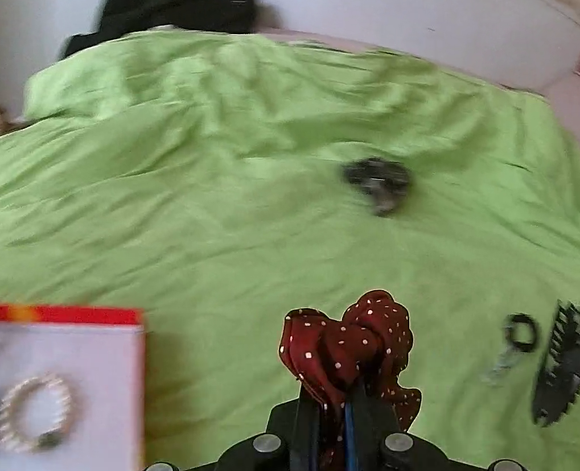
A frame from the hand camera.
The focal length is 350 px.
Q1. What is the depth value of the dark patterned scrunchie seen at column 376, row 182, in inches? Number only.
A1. 17.7

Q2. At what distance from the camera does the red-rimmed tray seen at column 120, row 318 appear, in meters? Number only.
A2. 0.264

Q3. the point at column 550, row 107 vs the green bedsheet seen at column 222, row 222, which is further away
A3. point at column 550, row 107

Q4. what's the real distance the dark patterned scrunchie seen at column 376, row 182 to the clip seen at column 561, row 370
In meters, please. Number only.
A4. 0.320

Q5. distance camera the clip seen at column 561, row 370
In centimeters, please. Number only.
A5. 20.6

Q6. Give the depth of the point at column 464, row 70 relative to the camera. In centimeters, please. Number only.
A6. 76.3

